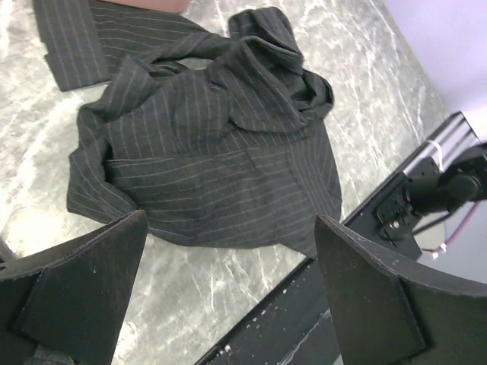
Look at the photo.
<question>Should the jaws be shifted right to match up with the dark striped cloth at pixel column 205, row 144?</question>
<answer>nope</answer>
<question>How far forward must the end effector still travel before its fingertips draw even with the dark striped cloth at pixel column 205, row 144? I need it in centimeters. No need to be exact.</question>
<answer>17 cm</answer>
